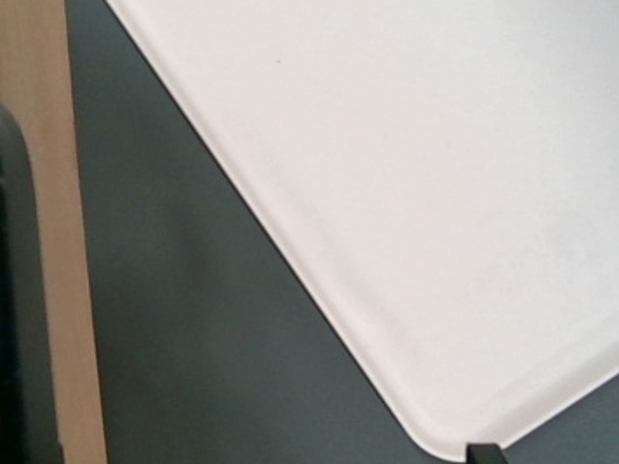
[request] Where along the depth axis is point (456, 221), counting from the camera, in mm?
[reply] 371 millimeters
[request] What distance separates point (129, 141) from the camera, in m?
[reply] 0.393 meters
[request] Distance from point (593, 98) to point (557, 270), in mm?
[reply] 95 millimeters
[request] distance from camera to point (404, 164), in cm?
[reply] 37.4 centimeters
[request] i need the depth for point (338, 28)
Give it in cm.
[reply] 37.8 centimeters
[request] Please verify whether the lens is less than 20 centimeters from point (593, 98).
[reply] No
